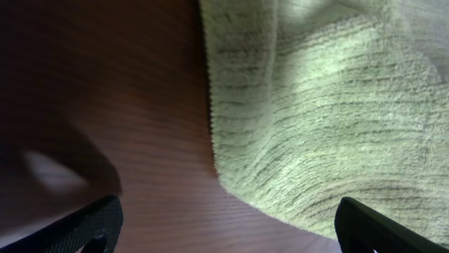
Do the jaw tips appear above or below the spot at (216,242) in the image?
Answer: above
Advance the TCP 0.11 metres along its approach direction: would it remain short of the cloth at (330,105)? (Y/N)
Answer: N
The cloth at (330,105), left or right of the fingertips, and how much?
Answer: right by 0.070 metres
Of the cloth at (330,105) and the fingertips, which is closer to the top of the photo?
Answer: the cloth at (330,105)
